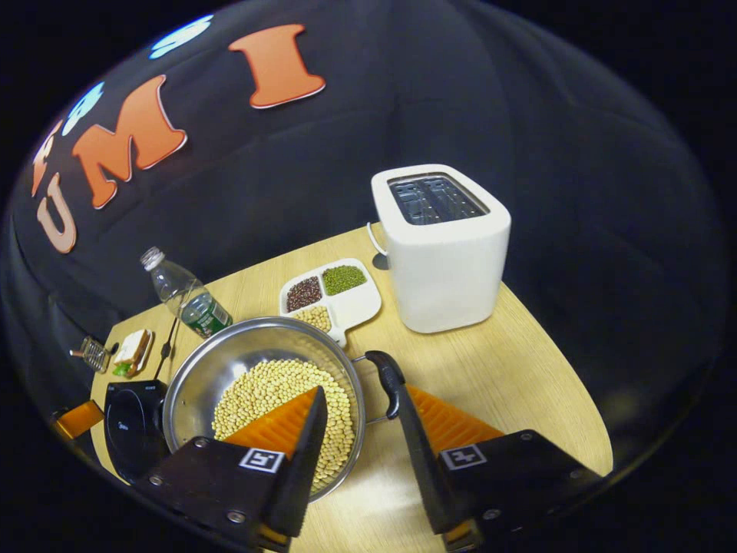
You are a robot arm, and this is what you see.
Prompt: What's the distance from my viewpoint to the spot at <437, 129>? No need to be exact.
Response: 0.48 meters

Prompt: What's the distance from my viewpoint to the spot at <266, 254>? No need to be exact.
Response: 0.62 meters

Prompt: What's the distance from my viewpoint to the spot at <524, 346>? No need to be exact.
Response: 0.24 meters

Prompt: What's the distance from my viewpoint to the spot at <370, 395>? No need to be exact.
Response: 0.25 meters

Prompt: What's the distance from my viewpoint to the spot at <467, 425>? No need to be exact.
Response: 0.08 meters

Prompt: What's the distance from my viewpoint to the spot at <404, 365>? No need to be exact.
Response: 0.27 meters

